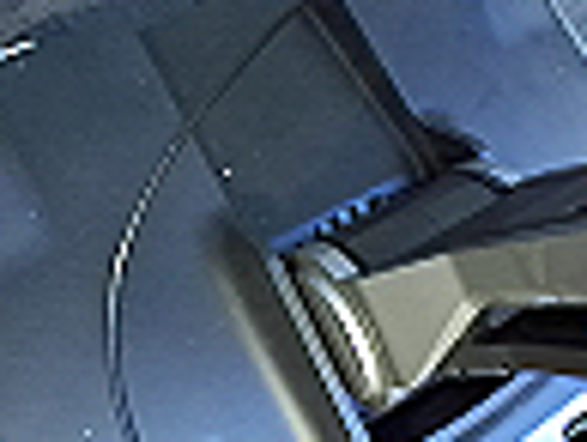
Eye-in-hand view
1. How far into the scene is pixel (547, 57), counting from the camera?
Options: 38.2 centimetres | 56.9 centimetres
56.9 centimetres
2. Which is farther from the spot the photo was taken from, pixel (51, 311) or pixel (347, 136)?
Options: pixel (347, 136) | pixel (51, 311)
pixel (347, 136)
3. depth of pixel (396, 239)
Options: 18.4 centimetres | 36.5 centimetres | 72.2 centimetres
36.5 centimetres
